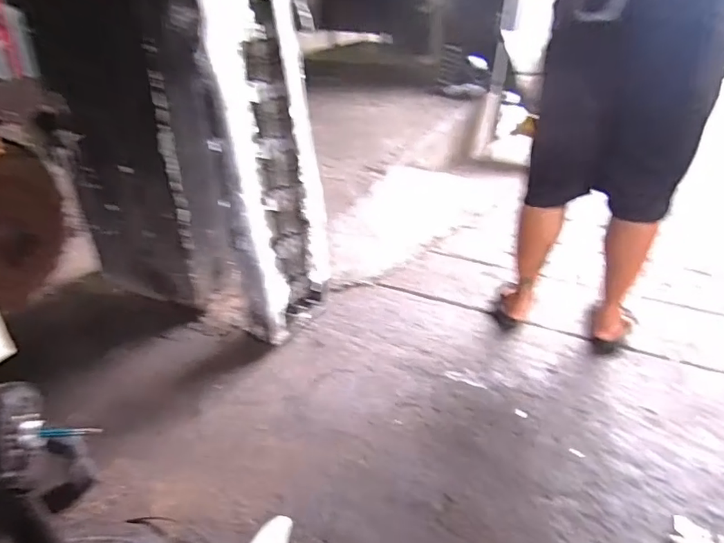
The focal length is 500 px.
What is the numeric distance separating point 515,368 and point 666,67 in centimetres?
74.9

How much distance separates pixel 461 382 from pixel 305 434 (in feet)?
1.388

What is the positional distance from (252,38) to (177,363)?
0.808m

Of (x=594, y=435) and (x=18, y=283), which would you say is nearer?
(x=594, y=435)

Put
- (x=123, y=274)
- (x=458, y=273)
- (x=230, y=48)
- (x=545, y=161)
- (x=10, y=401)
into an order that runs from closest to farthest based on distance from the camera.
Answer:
(x=10, y=401)
(x=230, y=48)
(x=545, y=161)
(x=123, y=274)
(x=458, y=273)

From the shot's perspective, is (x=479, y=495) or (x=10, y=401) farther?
(x=479, y=495)

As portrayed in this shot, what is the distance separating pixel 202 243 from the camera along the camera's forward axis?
135.4 cm

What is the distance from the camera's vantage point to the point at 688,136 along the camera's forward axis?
1.241 m

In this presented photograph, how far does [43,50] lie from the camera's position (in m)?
1.322

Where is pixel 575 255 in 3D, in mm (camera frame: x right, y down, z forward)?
(638, -40, 1606)

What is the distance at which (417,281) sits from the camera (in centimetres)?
172.0

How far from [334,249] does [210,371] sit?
2.740 feet

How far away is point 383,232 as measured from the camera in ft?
7.023

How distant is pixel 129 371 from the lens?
1.165 meters

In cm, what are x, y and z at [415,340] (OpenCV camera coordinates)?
(14.4, 19.9, 142.5)

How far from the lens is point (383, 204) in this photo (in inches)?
89.84

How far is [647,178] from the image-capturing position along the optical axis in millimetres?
1309

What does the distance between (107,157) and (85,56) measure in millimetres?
267

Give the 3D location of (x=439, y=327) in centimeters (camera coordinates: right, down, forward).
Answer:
(21.9, 16.8, 147.7)

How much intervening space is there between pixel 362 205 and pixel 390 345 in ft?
3.257

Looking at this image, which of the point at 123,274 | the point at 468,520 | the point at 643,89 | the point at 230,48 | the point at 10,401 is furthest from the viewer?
the point at 123,274

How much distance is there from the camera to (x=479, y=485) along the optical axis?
1.006 m

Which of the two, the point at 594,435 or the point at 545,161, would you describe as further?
the point at 545,161
